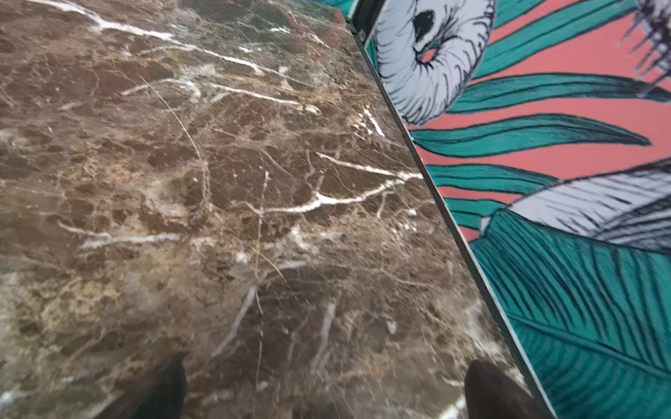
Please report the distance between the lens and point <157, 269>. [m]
0.162 metres.
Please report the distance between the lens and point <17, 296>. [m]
0.131 metres.
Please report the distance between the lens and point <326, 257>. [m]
0.211 metres.
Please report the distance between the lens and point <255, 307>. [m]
0.173 metres.
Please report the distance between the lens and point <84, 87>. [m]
0.201 metres.
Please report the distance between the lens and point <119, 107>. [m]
0.205 metres.
